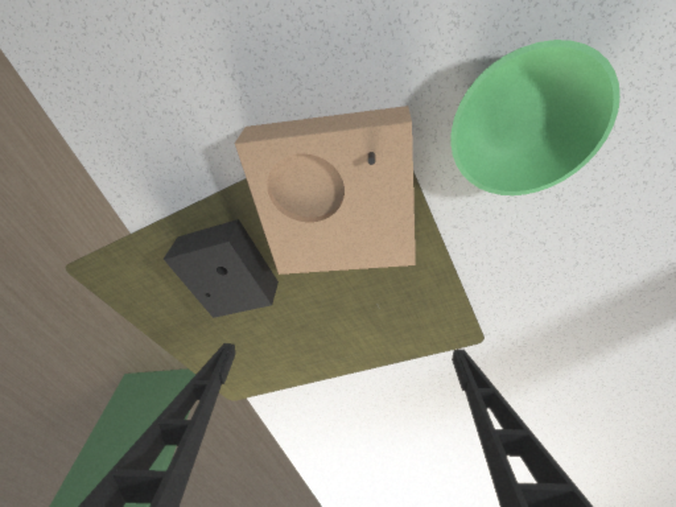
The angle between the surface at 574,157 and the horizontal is 68 degrees.
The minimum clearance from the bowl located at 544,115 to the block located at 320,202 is 2.2 cm.
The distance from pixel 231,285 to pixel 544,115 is 25.0 cm.
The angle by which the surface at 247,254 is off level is 89 degrees.
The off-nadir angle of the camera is 40 degrees.
